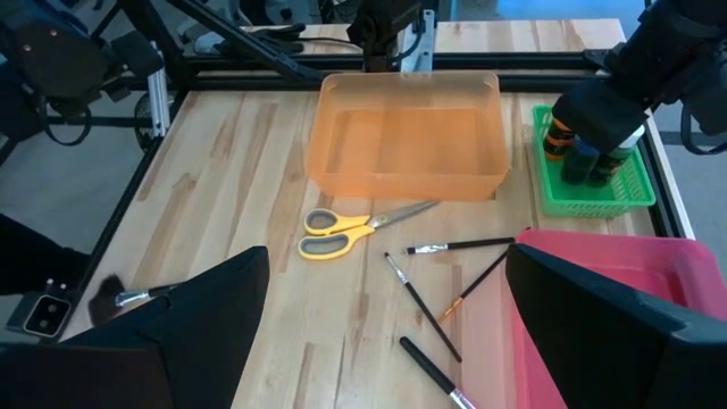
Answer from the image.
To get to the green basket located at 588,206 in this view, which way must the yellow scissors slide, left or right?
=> right
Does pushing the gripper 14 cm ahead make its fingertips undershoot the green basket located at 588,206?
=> yep
